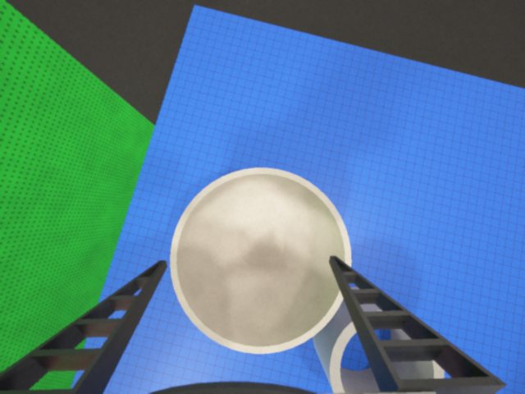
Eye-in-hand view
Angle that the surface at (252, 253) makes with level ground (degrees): 0
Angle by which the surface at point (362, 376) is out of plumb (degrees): 0
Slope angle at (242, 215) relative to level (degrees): 35
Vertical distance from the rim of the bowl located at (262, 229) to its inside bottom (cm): 5.8
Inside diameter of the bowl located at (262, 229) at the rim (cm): 12.9
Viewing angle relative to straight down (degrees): 5
